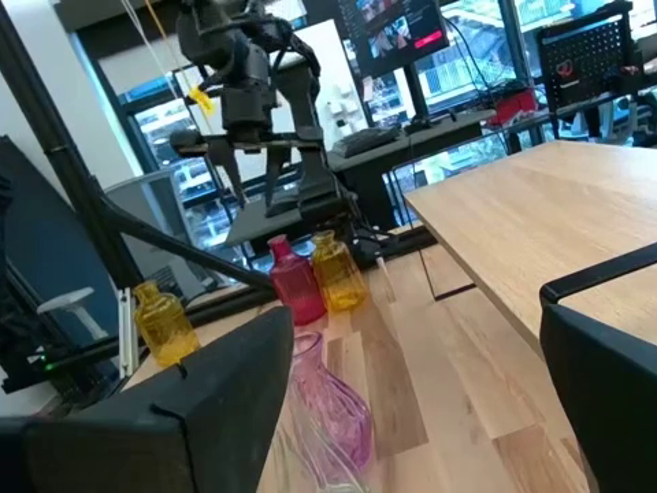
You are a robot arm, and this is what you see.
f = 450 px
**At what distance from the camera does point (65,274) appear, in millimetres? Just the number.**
3105

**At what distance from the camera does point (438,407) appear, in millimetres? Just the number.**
375

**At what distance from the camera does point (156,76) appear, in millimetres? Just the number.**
3266

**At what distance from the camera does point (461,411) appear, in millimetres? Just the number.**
360

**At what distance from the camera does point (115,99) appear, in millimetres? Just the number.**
3356

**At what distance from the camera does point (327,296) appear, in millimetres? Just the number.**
650

